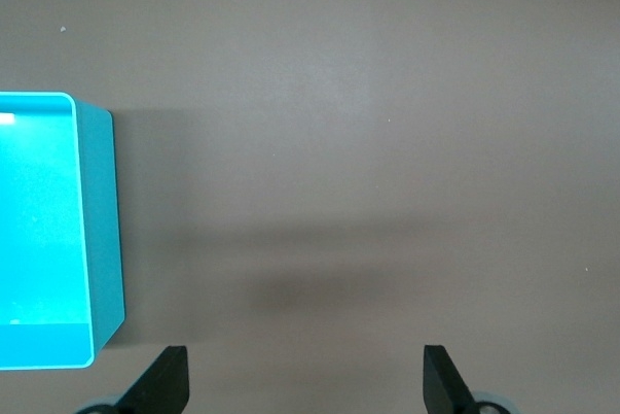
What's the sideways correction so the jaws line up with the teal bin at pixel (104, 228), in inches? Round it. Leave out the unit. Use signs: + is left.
11

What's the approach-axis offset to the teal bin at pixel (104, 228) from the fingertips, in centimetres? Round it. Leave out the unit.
33

